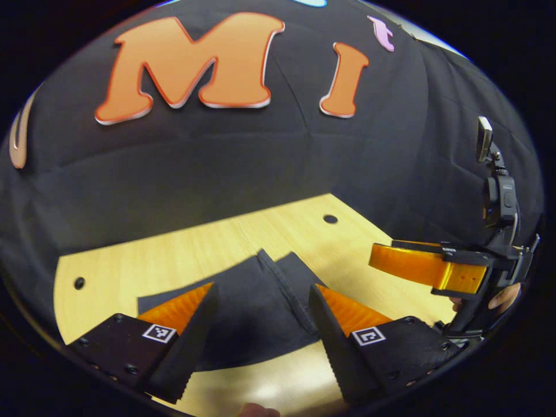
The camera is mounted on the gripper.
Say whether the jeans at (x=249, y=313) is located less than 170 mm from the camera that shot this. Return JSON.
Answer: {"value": false}
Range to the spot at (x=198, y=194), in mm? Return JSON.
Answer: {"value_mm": 430}
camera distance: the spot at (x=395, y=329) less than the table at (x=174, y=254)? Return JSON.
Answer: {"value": true}
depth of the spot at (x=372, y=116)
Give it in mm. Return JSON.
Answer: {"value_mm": 506}
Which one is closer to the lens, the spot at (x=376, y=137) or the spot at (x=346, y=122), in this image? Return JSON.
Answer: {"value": "spot at (x=346, y=122)"}
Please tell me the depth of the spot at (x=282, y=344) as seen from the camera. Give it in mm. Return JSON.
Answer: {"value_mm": 242}
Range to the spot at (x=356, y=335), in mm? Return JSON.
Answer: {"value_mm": 64}
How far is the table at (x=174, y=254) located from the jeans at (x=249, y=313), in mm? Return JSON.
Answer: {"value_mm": 248}
